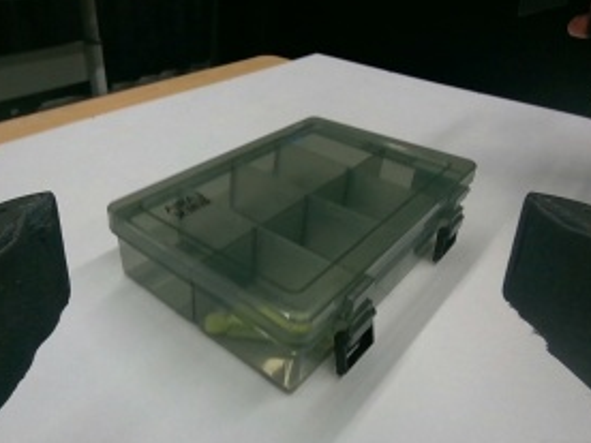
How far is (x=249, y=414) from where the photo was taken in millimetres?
202

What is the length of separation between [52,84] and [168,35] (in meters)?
0.865

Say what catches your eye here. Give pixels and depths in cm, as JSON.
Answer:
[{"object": "box", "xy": [296, 223], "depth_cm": 28.5}]

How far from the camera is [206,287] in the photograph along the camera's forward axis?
0.212 m

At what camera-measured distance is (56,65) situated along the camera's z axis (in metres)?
1.643

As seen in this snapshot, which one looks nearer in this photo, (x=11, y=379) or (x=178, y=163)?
(x=11, y=379)

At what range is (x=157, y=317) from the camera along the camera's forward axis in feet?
0.796

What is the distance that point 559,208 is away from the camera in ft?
0.273

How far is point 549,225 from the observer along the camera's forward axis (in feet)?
0.271

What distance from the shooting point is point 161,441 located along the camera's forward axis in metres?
0.185

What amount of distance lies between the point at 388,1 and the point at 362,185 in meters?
0.895

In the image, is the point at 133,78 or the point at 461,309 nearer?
the point at 461,309

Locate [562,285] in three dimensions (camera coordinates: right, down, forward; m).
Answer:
(0.044, 0.011, 0.080)

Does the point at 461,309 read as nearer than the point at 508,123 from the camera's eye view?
Yes

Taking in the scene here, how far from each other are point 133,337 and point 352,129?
224mm

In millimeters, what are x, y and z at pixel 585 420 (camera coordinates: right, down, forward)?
(130, 90, 220)

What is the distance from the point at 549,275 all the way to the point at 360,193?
0.239m

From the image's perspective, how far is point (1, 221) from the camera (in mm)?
71
